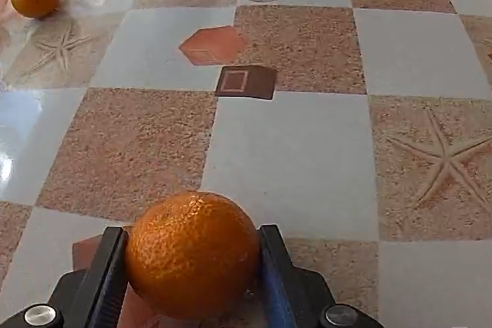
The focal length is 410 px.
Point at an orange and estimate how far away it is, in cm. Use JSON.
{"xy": [192, 258], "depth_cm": 9.6}
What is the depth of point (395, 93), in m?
0.157
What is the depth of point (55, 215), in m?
0.149
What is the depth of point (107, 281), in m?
0.089
